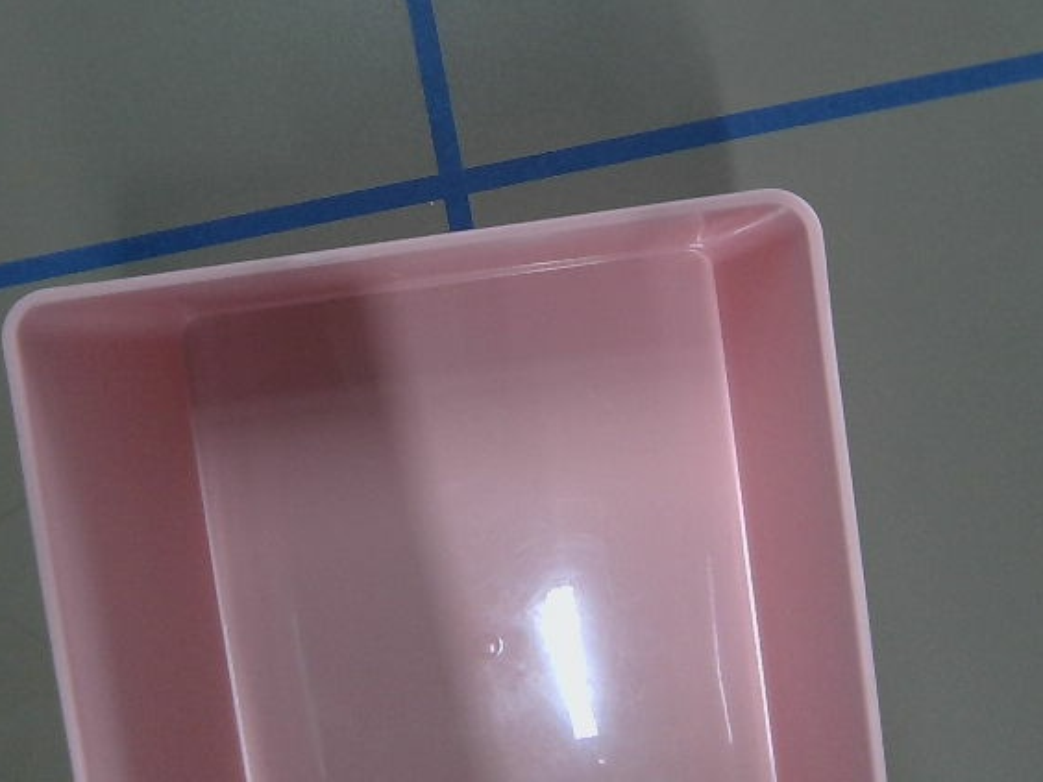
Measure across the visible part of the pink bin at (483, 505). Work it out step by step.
Real size ≈ 24.3 cm
Edges: (43, 577), (848, 482)
Size in the image = √((848 - 43)² + (577 - 482)²) = 811 px
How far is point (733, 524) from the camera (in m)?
0.350
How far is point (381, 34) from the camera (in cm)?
34.8
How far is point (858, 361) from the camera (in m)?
0.347
